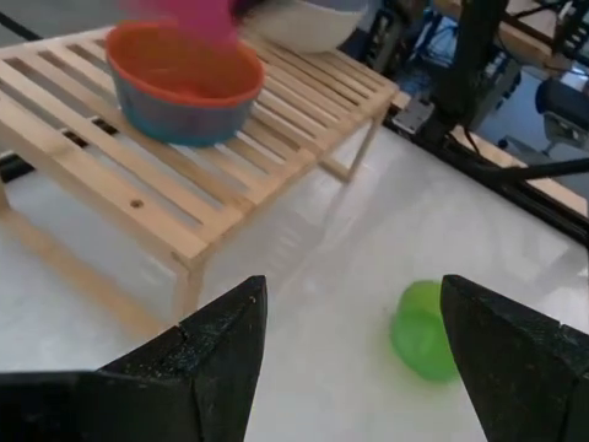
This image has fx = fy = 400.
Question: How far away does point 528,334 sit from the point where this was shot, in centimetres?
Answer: approx. 6.7 centimetres

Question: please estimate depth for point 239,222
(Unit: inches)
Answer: approx. 11.7 inches

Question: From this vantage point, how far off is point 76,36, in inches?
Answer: approx. 15.2 inches

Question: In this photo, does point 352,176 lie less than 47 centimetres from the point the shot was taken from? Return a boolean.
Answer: false

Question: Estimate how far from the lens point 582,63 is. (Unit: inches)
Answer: approx. 74.7 inches

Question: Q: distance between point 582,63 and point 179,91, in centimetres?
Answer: approx. 227.9 centimetres

